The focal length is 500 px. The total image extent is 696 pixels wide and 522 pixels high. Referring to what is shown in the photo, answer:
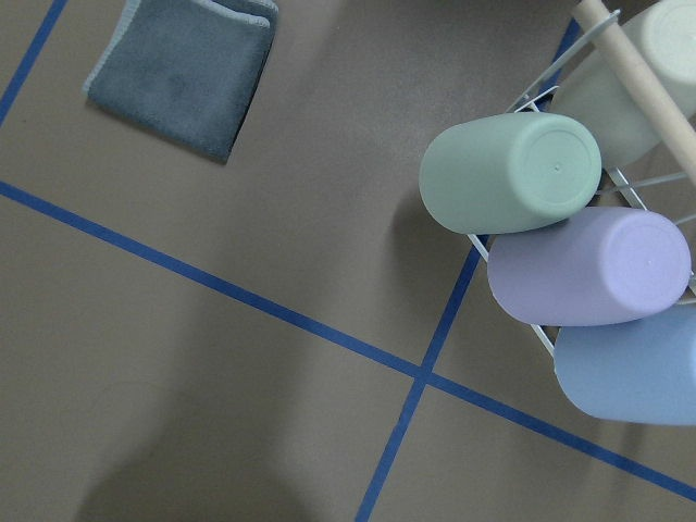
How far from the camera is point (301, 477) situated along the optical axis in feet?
1.278

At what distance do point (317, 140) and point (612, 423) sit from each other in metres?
0.327

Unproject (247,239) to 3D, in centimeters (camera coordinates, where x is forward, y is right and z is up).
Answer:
(40.2, -8.2, 1.6)

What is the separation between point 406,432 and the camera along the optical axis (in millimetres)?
394

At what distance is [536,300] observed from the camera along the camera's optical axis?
11.77 inches

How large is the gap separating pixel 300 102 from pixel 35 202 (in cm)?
22.7

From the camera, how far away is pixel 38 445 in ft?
1.269

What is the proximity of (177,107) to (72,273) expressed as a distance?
0.156 meters

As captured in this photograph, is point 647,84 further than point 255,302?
No

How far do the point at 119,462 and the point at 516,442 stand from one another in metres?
0.309

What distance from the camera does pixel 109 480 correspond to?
1.266 ft

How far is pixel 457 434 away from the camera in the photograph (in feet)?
1.295

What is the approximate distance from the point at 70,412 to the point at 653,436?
458 millimetres

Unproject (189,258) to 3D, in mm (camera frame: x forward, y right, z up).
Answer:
(400, -127, 1)

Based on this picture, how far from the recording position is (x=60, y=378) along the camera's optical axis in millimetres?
391

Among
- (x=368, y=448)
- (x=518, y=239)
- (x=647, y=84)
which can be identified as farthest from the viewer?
(x=368, y=448)

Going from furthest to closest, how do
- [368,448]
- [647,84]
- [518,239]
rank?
[368,448], [518,239], [647,84]

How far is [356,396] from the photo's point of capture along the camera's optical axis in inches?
15.55

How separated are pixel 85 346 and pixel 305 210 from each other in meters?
0.202

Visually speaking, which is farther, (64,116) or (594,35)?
(64,116)

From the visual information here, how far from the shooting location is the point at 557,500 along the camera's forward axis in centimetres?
39.3

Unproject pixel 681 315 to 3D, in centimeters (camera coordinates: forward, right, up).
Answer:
(26.1, 17.3, -2.9)
